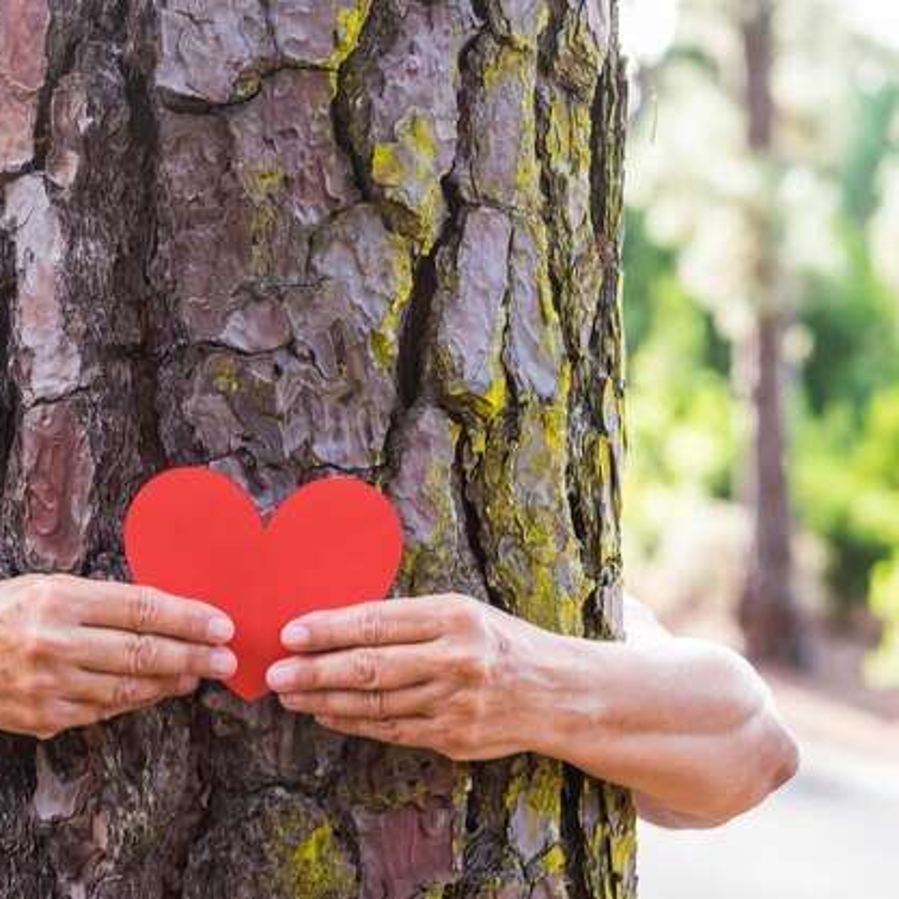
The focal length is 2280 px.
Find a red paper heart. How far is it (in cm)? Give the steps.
Position in the image: (261, 557)
Endpoints: (126, 544), (397, 563)
Apparent size = sqrt((397 - 126)^2 + (563 - 544)^2) = 272 px
True size: about 15.5 cm
Distance = focal length * true size / apparent size = 2280 * 15.5 / 272 = 129.9 cm
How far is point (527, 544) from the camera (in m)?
1.360
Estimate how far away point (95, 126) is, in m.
1.318
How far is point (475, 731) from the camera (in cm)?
128.6
